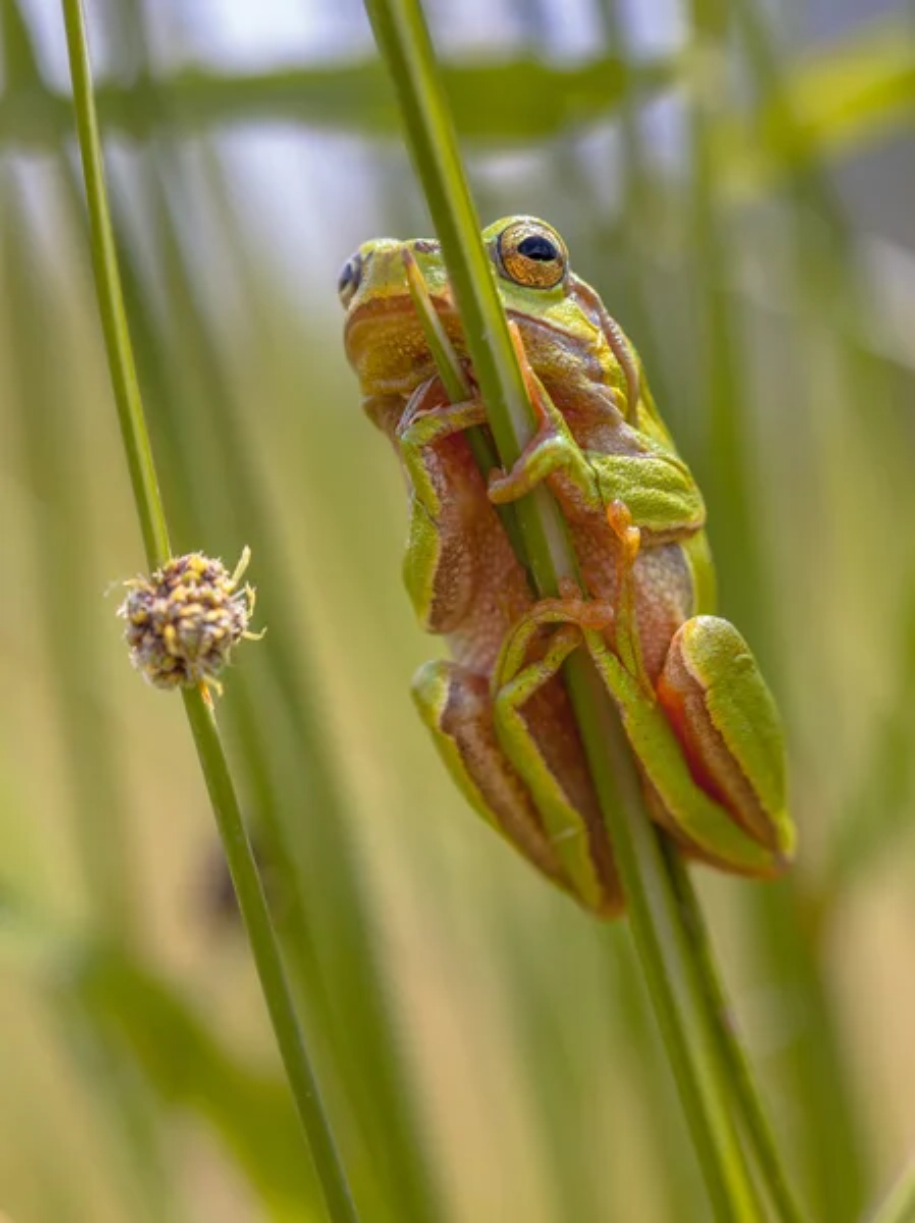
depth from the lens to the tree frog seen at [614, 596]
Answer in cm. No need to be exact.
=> 11
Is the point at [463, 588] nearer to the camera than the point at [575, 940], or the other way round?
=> point at [463, 588]
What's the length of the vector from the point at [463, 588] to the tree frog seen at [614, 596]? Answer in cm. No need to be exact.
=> 1
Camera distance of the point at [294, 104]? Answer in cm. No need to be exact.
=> 13
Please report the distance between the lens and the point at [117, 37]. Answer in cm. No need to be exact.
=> 12
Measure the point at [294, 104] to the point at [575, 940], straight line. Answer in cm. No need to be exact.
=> 7
